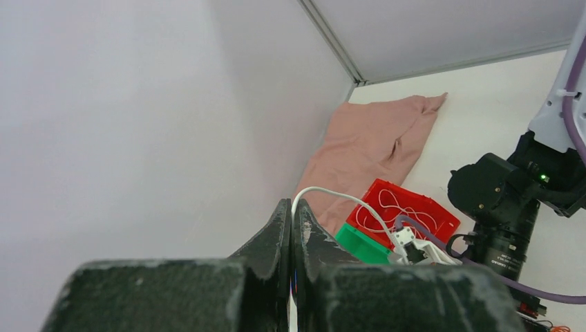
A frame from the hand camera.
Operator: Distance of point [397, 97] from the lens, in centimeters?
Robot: 88.6 centimetres
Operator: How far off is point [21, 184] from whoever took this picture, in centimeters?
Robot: 50.2 centimetres
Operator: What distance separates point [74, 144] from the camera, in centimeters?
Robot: 54.9 centimetres
